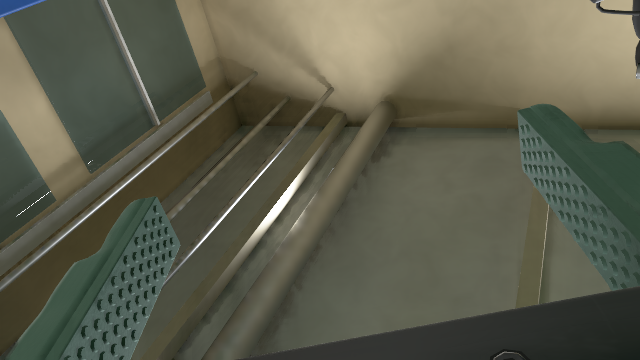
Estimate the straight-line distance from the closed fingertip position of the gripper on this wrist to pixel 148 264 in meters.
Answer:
0.06

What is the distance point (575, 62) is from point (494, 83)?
709mm

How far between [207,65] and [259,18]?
2.805 feet

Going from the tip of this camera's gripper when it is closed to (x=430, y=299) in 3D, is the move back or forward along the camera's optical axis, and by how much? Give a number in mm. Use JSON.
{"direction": "forward", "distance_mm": 3205}

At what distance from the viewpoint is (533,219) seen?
3.53 m

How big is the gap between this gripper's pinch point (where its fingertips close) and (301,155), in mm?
5281

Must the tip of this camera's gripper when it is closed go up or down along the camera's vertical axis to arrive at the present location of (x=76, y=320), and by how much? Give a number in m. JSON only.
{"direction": "down", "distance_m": 0.030}

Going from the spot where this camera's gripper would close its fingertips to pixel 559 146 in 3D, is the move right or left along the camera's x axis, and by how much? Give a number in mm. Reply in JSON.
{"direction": "right", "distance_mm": 52}

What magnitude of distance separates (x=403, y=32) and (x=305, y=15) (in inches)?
41.68

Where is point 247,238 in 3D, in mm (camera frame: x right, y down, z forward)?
(-599, 483, 4072)

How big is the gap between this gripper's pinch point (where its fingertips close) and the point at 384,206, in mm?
4226

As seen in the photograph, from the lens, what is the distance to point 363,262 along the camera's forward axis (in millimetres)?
3801

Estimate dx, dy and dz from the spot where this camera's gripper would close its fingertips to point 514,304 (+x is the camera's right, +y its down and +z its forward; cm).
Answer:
(124.8, 80.2, 302.4)

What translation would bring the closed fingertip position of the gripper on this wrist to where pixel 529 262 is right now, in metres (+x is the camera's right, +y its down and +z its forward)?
(1.357, 0.536, 3.053)

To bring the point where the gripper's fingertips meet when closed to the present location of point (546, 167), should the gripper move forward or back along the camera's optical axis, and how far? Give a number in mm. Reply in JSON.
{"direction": "back", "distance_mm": 28}

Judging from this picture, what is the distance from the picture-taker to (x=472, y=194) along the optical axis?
421.0cm

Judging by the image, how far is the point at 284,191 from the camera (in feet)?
14.92

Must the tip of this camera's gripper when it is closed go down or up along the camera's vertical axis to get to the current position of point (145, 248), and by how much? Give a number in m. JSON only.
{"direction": "down", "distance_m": 0.019}

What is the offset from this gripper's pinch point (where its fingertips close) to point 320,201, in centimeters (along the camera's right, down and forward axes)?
(-0.1, 17.5, 388.3)

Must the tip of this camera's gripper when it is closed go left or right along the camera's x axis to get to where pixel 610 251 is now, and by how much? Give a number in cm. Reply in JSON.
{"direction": "right", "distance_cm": 5.2}
